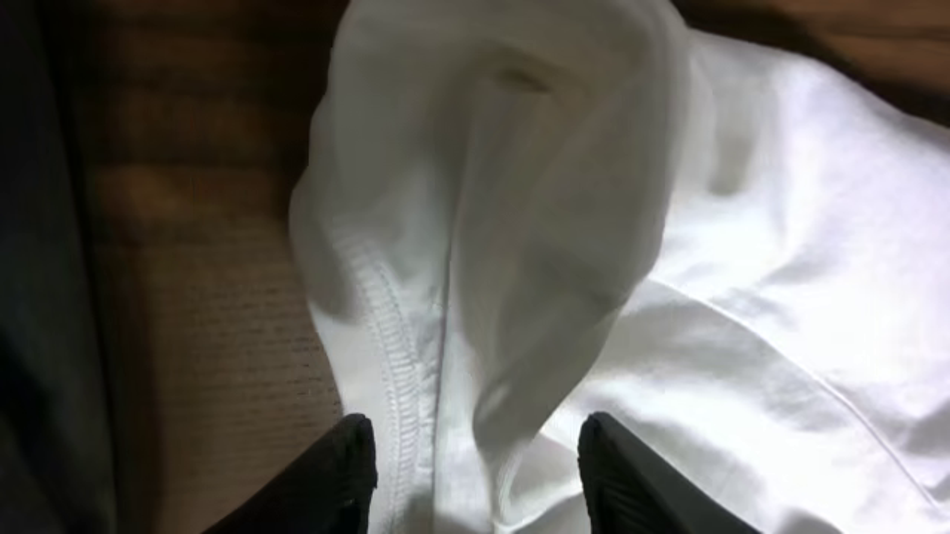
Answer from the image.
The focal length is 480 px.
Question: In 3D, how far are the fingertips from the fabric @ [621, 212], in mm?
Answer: 63 mm

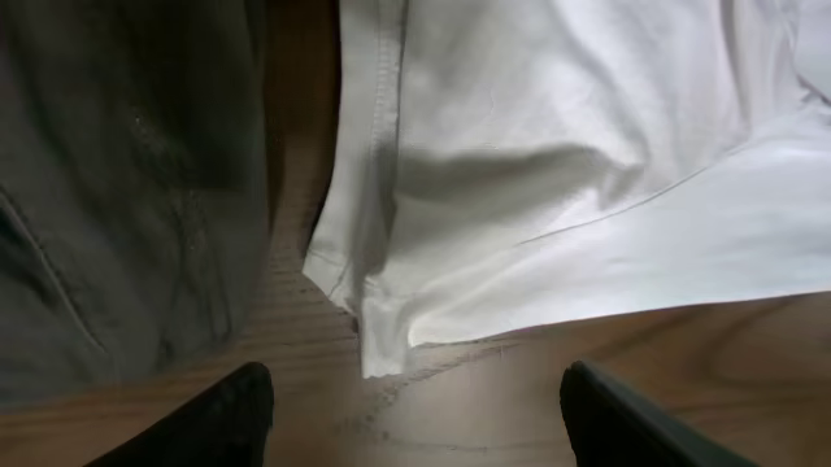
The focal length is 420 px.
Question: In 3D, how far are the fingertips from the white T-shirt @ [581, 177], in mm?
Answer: 143 mm

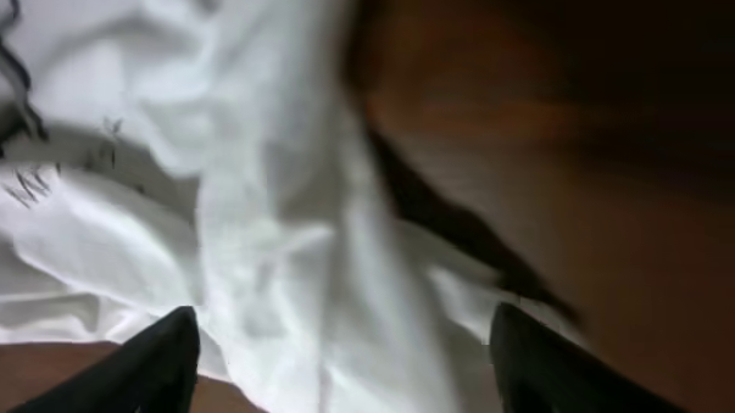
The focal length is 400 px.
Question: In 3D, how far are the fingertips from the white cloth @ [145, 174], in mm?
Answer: 136 mm

